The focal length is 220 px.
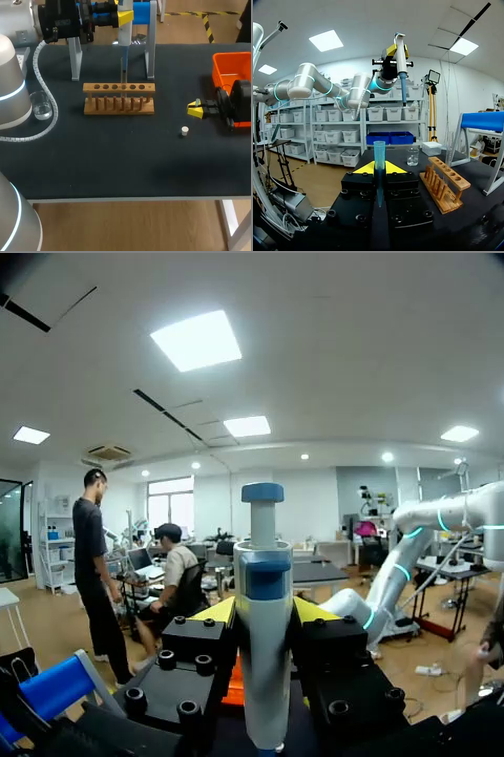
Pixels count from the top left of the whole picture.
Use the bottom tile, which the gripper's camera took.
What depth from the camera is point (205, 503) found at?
5568 millimetres

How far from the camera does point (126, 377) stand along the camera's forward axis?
165.8 centimetres

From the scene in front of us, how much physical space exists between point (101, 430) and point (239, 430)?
7.013 feet

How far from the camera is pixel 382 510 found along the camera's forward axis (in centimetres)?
216.6

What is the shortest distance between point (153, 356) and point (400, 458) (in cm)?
499.9

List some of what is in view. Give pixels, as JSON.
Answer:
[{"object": "pipette", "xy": [262, 601]}]

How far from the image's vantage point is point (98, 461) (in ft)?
12.554

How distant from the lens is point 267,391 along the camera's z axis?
89.88 inches

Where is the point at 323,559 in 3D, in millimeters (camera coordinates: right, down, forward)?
(844, 634, 2479)

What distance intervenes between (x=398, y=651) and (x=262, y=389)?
9.864ft

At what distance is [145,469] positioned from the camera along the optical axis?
4738 mm

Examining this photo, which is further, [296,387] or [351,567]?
[351,567]

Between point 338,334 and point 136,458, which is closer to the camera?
point 338,334

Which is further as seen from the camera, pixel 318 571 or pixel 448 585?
pixel 448 585

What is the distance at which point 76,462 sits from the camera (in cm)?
362.6

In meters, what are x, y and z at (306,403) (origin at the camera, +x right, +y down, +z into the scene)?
(0.659, -1.275, 2.534)

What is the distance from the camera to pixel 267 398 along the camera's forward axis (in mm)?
2419

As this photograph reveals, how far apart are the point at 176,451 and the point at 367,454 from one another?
3883 mm
